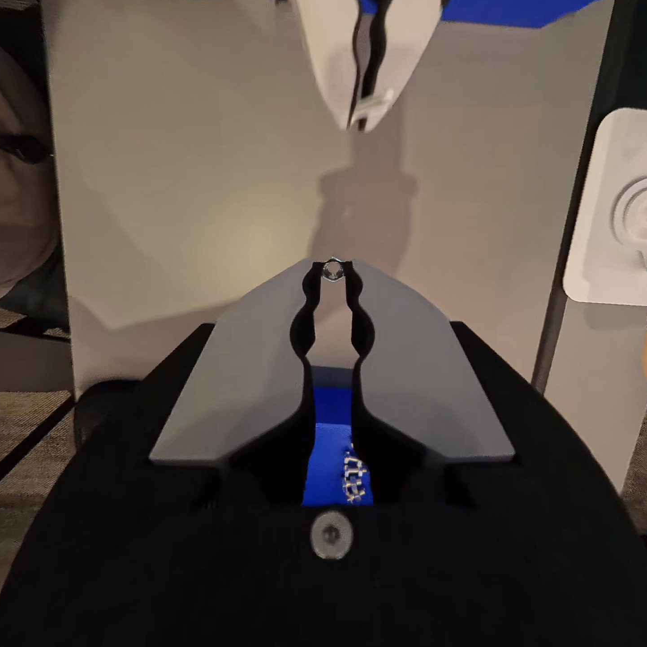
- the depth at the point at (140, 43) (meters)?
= 0.336
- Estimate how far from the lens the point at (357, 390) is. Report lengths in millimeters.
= 79
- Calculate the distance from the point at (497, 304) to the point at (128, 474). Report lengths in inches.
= 18.0
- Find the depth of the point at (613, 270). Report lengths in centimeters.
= 43.1
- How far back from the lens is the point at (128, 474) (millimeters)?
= 66
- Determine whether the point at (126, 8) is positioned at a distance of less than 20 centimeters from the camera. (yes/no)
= no
